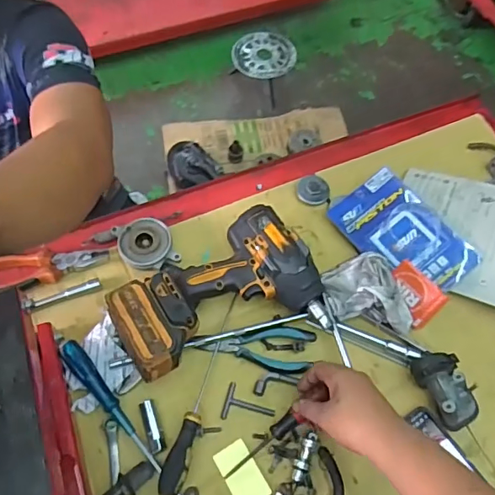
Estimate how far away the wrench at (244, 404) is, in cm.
63.9
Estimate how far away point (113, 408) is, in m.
0.604
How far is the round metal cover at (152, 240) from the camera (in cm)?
71.7
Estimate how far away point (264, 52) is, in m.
1.719
